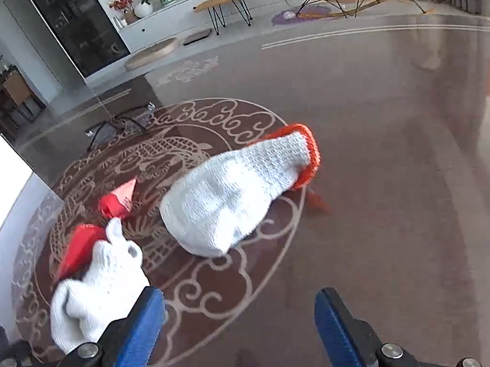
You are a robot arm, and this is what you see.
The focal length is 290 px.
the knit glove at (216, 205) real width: 4.7 centimeters.
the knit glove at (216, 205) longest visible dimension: 10.8 centimeters.
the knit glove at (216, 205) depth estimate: 17.4 centimeters.
